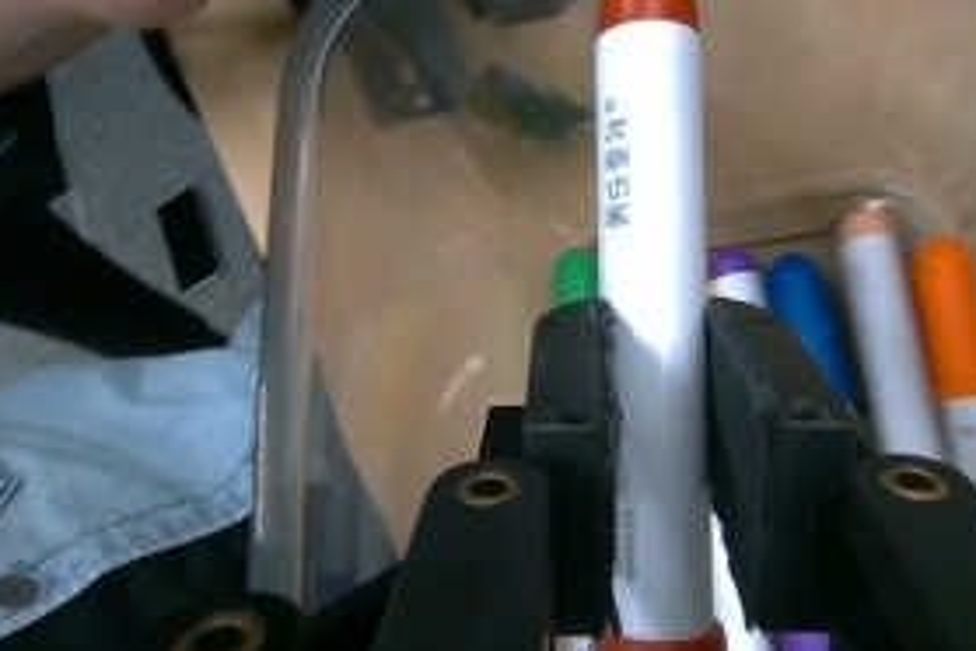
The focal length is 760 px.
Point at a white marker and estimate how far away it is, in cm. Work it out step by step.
Position in the image: (872, 264)
Opposite edges: (859, 343), (914, 332)
Span in pixels = sqrt((914 - 859)**2 + (343 - 332)**2) = 56 px
True span ~ 1.5 cm
Depth = focal length * true span / span in pixels = 760 * 1.5 / 56 = 20.4 cm
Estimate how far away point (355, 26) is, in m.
0.16
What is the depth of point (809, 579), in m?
0.07
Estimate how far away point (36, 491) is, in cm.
30.4
